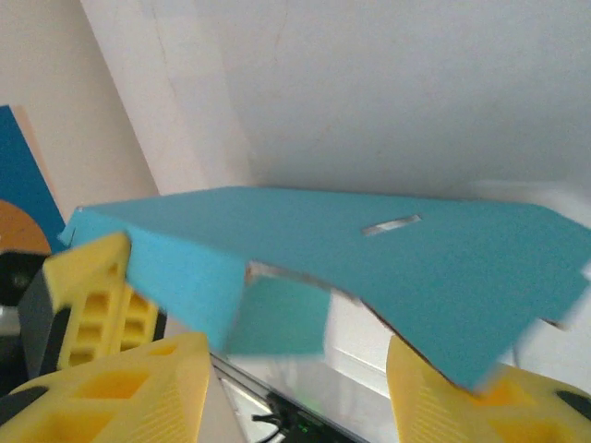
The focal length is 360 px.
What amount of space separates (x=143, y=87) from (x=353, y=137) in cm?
34.0

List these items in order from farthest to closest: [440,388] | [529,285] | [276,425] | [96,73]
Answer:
[96,73] > [276,425] > [529,285] > [440,388]

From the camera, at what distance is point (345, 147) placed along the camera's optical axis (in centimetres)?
24.1

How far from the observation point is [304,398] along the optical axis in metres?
0.442

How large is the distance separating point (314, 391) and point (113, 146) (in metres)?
0.494

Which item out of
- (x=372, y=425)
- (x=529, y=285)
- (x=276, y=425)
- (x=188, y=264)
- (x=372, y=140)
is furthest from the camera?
(x=276, y=425)

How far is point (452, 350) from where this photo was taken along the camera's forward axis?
69mm

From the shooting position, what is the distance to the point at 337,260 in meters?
0.106

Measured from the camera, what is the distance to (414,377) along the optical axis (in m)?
0.076

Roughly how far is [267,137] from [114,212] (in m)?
0.142

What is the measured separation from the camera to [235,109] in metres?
0.320

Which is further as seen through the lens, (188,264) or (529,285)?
(188,264)

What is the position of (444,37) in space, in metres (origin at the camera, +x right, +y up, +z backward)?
(0.071, 0.087, -0.169)

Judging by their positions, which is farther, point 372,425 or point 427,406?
point 372,425

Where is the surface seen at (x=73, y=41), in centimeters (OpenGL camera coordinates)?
(-35.1, 28.8, -57.2)

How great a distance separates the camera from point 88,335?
0.152 meters

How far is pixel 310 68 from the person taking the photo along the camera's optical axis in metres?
0.238

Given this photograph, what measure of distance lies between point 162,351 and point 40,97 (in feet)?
2.042

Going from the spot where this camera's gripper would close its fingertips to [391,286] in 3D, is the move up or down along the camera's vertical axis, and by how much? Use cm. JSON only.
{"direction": "up", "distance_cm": 1.8}

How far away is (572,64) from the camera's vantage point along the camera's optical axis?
13.9 cm

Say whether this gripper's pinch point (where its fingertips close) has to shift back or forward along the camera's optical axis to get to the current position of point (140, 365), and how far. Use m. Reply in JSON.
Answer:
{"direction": "back", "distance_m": 0.021}

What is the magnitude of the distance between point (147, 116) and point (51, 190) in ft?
0.683

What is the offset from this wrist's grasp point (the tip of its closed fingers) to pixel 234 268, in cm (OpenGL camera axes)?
(-1.9, 2.0, -1.6)

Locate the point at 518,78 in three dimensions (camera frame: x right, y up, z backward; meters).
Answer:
(0.096, 0.061, -0.153)

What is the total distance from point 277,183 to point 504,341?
0.838 feet

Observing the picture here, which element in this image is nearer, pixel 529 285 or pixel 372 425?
pixel 529 285

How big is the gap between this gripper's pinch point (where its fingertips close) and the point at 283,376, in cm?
40.3
